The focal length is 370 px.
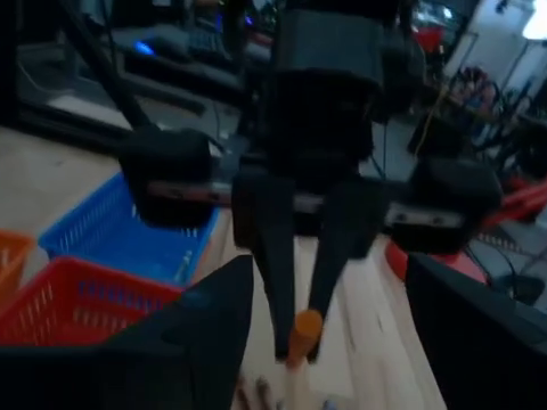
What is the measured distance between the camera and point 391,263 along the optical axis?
508 millimetres

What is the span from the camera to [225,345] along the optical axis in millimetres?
79

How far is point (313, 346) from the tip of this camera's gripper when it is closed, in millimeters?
54

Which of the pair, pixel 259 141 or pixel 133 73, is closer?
pixel 259 141

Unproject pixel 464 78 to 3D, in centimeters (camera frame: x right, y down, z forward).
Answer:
(240.2, -159.7, 449.8)

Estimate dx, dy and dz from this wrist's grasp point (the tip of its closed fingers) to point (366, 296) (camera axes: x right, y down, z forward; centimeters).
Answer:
(9.3, 9.0, 32.5)

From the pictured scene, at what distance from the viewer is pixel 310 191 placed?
0.19m

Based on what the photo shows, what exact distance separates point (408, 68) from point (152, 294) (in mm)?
226

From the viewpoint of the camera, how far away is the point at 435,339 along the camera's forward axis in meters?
0.09

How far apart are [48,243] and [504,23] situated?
543.5 cm

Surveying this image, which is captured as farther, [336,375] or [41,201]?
[41,201]

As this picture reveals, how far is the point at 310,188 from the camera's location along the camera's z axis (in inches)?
7.41

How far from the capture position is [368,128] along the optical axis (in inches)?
7.11

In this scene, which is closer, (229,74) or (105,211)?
(105,211)

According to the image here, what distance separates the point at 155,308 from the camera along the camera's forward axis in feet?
0.91

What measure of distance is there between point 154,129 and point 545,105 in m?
4.63

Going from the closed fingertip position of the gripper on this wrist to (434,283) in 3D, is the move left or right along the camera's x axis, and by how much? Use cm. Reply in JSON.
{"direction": "right", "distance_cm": 2.1}

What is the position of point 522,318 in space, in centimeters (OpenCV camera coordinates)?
(4.5, 2.1, 6.4)

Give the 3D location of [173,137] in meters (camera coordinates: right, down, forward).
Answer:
(-0.050, -0.034, 0.192)

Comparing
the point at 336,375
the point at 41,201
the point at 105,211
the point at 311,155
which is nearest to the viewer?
the point at 311,155

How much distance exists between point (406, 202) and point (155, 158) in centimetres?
13.0

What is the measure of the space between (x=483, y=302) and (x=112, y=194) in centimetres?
36.7

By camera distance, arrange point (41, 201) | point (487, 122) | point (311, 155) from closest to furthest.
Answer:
point (311, 155) → point (41, 201) → point (487, 122)

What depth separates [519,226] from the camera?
10.940ft

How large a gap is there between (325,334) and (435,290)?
0.977 feet

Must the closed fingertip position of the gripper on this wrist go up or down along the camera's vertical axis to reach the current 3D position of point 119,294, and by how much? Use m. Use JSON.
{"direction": "down", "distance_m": 0.046}

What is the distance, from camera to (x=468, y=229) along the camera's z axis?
19.5 cm
